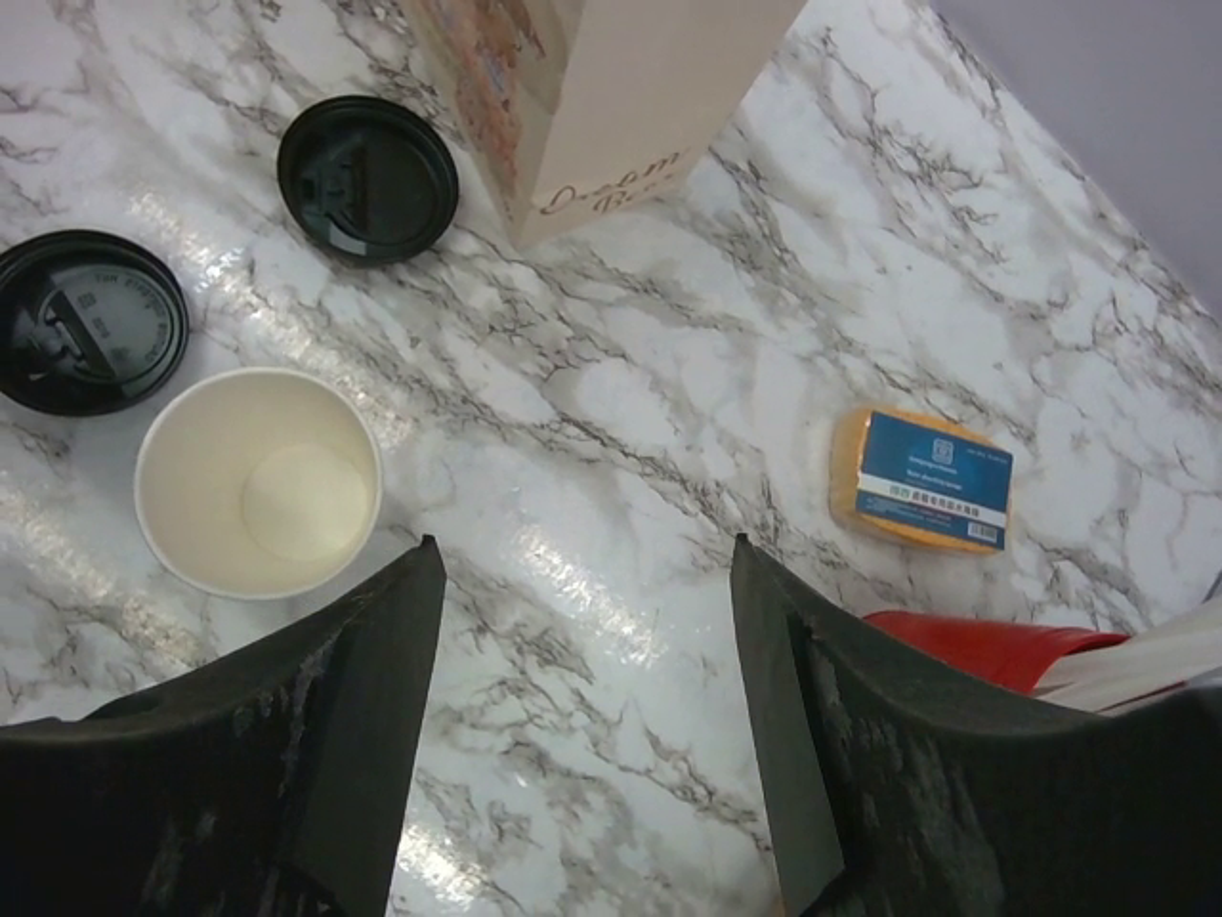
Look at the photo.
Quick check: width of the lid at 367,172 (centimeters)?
9.1 centimeters
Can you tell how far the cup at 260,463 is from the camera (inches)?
15.0 inches
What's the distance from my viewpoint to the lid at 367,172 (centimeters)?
40.7 centimeters
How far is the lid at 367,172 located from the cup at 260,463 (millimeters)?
167 millimeters
